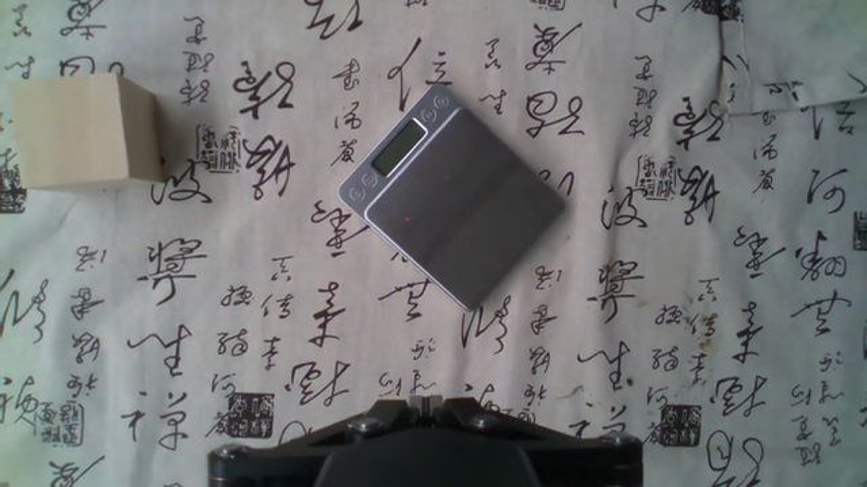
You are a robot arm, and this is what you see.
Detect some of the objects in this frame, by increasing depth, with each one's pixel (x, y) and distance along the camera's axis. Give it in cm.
1. wooden block: [91, 130]; 34.2 cm
2. silver digital scale: [442, 188]; 41.0 cm

